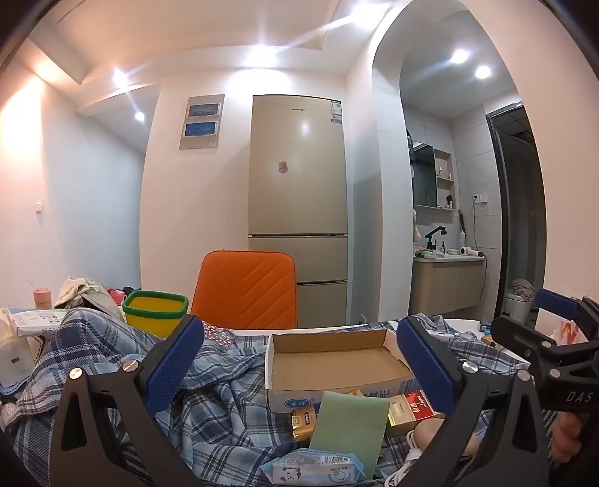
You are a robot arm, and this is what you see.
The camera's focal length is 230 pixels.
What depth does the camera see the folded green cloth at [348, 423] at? 0.2 m
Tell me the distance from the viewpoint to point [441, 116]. 1.9 m
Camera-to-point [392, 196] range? 1.3 m
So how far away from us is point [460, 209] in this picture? 1.9 m
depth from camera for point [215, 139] 1.6 m
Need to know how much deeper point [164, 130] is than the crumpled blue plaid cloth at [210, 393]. 1.2 m
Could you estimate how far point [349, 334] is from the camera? 0.4 m
